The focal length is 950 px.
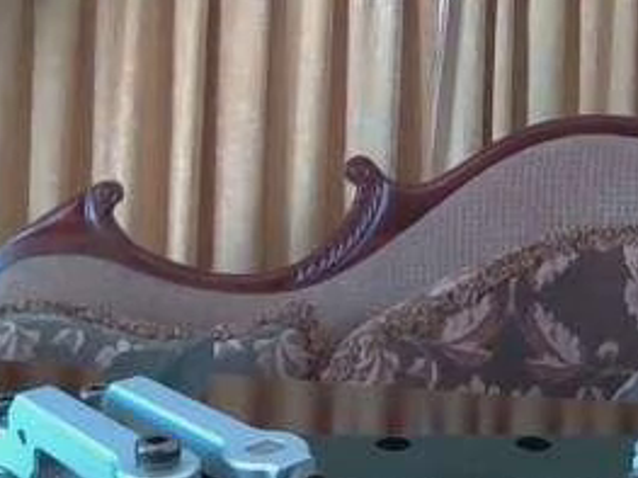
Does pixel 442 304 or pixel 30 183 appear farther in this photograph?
pixel 30 183

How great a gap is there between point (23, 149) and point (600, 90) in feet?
5.309

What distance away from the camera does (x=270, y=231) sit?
2.629 meters

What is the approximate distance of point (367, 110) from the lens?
252.6 centimetres

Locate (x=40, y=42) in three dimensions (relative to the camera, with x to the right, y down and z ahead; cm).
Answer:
(-78.0, -55.5, 268.5)

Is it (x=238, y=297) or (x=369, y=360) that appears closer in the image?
(x=369, y=360)

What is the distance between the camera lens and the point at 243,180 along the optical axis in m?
2.602

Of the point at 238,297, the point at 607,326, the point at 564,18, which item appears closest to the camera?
the point at 607,326

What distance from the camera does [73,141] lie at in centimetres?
270.8

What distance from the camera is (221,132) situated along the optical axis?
261.6 centimetres

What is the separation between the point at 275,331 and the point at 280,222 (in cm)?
79.8

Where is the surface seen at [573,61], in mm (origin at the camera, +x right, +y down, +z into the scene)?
(693, -481, 2507)

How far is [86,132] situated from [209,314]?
0.964m

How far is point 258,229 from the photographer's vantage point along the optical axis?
8.563 feet

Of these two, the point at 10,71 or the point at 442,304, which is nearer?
the point at 442,304

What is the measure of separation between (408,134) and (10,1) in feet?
3.883

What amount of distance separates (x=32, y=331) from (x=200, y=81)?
97.9cm

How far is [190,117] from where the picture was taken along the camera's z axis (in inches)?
103.12

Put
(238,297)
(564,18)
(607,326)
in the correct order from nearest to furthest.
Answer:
(607,326)
(238,297)
(564,18)

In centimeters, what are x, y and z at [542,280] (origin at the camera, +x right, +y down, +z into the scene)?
(40.6, 7.4, 171.8)

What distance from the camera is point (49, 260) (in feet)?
6.948

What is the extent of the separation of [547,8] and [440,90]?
0.366m

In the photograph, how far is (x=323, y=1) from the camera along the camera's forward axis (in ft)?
8.280
